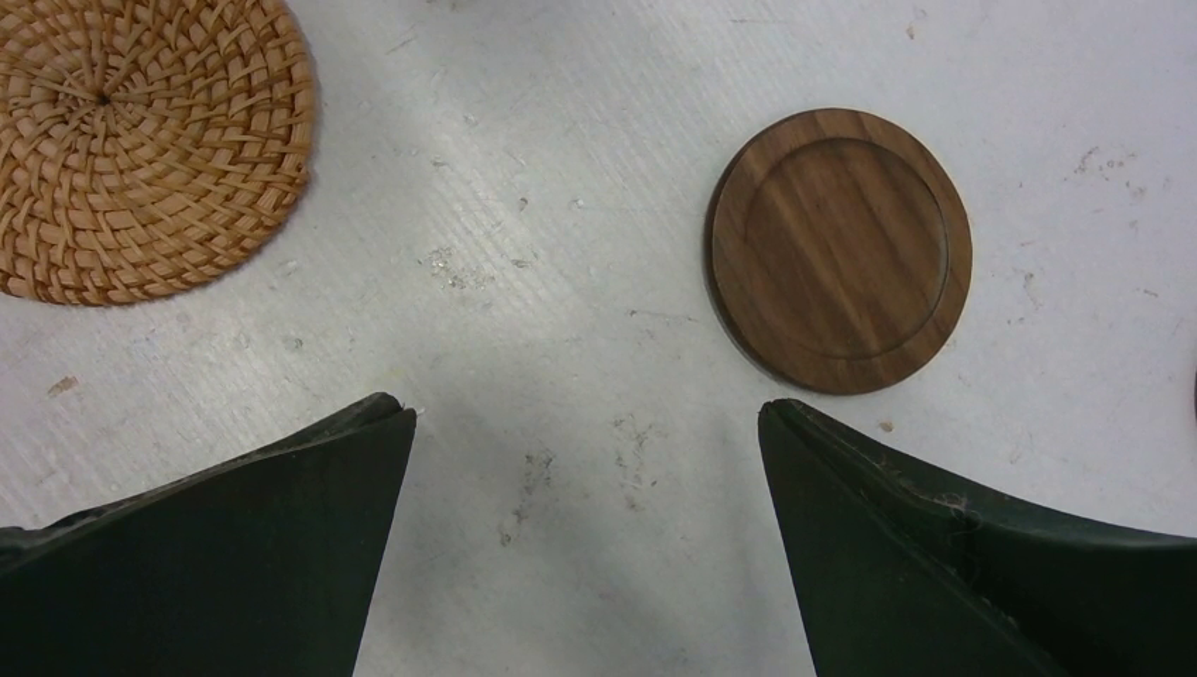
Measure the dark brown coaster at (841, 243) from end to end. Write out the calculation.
Physical size: about 8.8 cm
Edges: (835, 392), (846, 110)
Apparent size = sqrt((846 - 835)^2 + (392 - 110)^2) = 282 px
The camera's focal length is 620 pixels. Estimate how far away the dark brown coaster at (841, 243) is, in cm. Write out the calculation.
Depth = focal length * physical size / apparent size = 620 * 8.8 / 282 = 19.3 cm
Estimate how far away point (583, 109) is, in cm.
18.3
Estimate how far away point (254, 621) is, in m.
0.083
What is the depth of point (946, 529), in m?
0.074
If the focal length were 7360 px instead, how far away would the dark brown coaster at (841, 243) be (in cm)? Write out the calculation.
Depth = focal length * physical size / apparent size = 7360 * 8.8 / 282 = 229.7 cm
